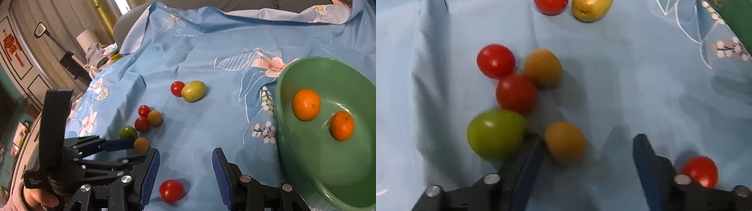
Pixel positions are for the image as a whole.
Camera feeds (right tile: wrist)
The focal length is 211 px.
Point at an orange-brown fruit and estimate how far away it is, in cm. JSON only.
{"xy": [565, 142], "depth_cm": 11.6}
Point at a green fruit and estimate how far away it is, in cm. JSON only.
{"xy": [496, 134], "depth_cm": 10.3}
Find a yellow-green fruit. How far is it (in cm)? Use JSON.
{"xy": [592, 1], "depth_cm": 17.2}
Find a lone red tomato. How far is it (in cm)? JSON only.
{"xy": [700, 171], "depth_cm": 11.7}
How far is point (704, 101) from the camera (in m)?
0.169
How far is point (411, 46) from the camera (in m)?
0.111
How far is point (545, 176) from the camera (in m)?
0.121
